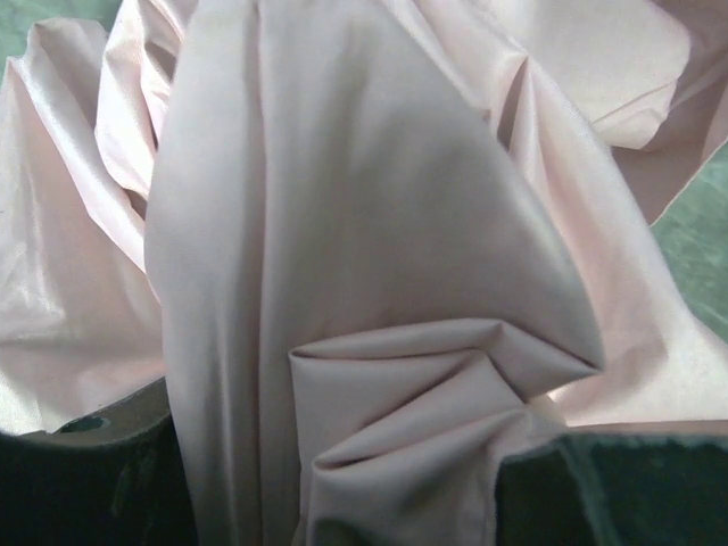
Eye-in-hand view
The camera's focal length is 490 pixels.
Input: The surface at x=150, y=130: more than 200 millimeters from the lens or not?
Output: No
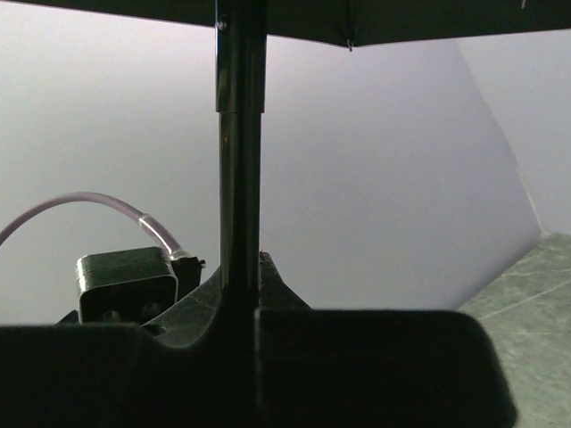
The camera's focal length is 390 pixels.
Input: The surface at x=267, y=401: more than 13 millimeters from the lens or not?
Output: Yes
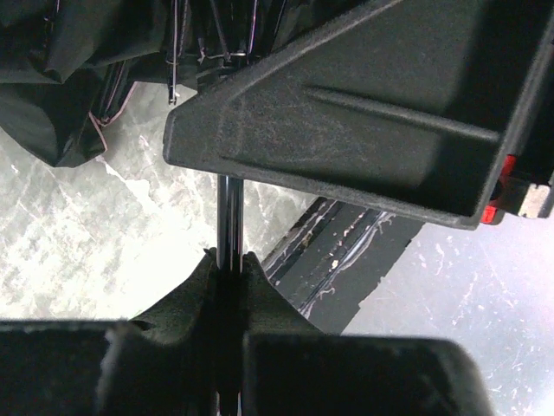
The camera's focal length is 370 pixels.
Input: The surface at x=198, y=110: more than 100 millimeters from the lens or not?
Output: No
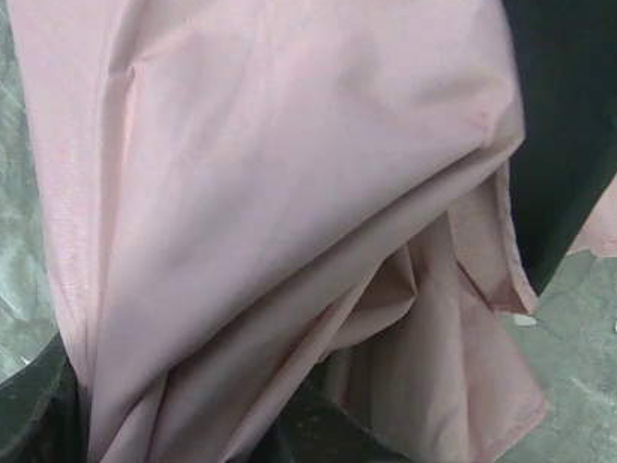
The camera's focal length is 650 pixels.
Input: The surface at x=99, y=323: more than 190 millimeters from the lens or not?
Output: No
